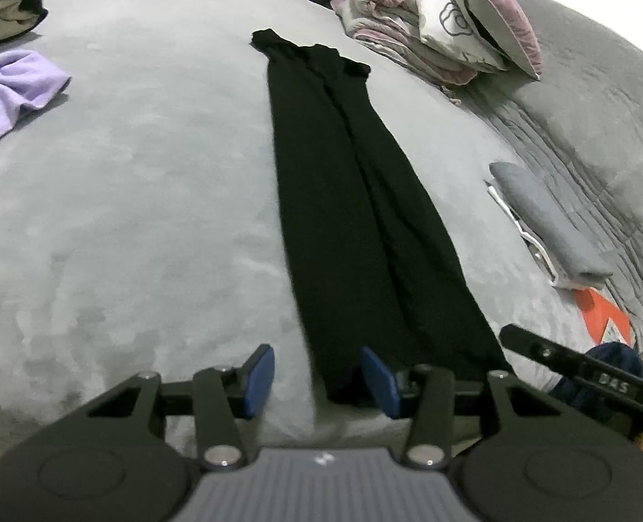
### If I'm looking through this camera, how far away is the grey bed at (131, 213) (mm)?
176 millimeters

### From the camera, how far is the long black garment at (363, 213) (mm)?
258 millimeters

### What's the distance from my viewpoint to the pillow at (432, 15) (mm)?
829 millimeters

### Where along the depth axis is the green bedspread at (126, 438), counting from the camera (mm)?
Not found

